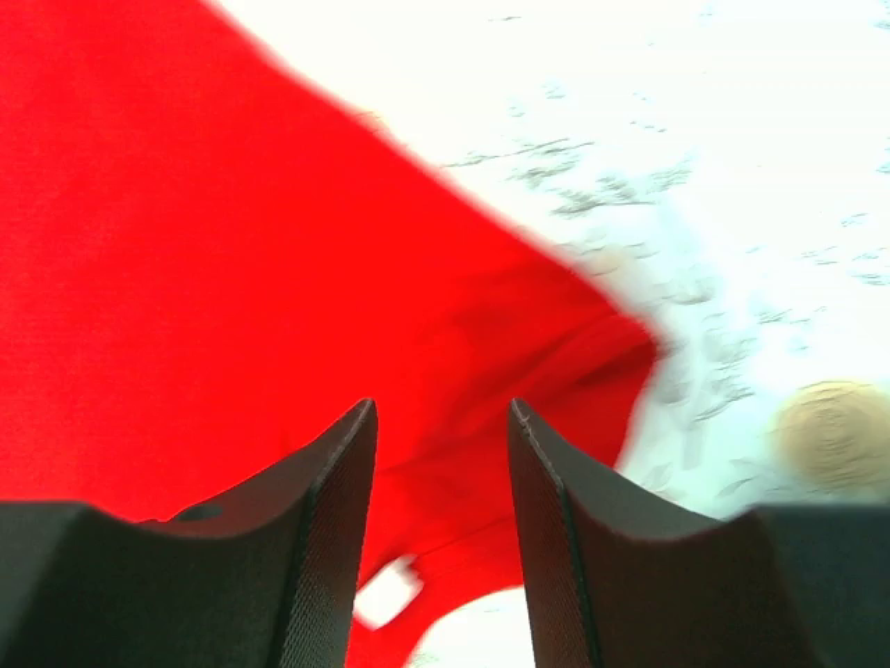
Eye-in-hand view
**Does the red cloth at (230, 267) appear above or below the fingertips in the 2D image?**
above

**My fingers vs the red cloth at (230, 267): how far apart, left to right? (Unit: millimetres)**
left by 89 mm

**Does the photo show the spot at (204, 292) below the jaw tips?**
no

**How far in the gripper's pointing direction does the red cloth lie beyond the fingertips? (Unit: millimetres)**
approximately 88 mm

